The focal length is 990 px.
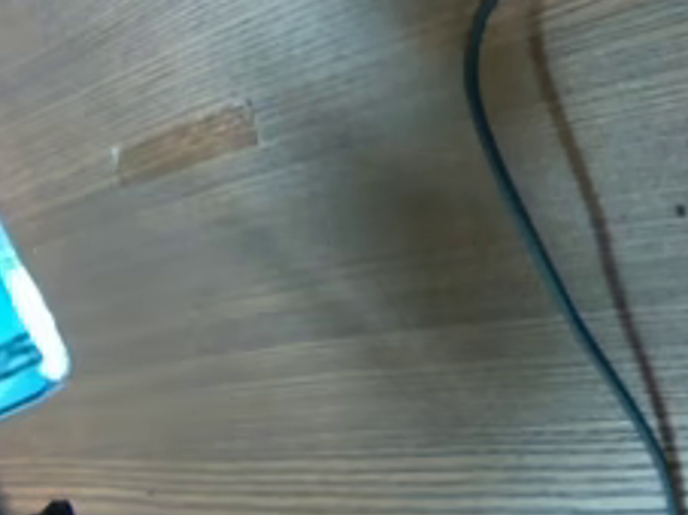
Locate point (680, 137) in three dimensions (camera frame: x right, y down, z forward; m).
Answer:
(0.090, -0.032, 0.252)

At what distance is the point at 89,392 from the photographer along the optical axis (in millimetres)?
494

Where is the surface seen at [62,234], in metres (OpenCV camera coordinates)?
(-0.120, -0.011, 0.471)

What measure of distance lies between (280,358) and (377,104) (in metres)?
0.118

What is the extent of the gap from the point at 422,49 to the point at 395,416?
0.132 metres

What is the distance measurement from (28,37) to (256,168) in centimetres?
13.7

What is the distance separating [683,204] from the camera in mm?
257

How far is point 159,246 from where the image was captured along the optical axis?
425mm

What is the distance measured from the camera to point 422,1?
29.8cm

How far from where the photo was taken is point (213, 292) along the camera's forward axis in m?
0.408

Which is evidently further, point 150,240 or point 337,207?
point 150,240

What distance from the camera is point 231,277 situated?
0.398 meters

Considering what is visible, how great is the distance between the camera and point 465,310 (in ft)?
1.053

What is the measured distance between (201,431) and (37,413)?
127 mm

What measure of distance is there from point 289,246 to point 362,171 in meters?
0.049

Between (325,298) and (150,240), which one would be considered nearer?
(325,298)

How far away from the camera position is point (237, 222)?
386mm

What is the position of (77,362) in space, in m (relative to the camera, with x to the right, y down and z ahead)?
(-0.118, 0.047, 0.492)

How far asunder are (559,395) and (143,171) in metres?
0.199

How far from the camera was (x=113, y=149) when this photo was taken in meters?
0.427
